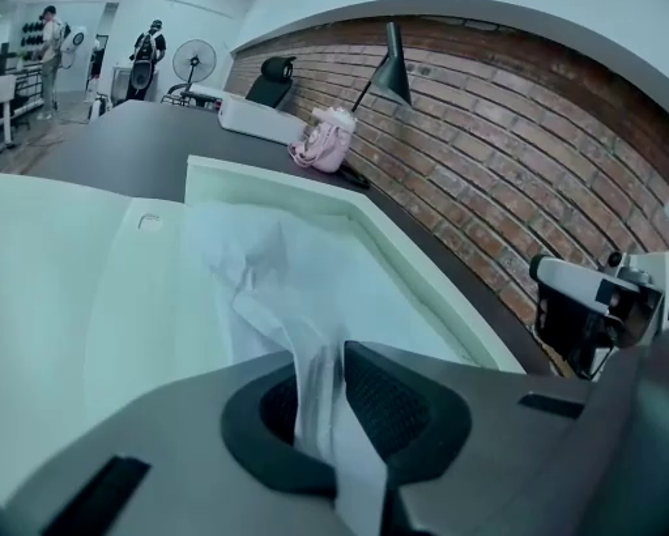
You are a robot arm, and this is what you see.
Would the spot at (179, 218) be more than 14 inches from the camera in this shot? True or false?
false
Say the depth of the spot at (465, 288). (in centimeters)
37.5 centimeters
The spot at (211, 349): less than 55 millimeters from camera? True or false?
false
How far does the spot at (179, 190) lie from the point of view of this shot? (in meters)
0.189 meters
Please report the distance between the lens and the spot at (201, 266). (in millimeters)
141 millimeters
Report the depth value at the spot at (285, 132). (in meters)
0.521 meters
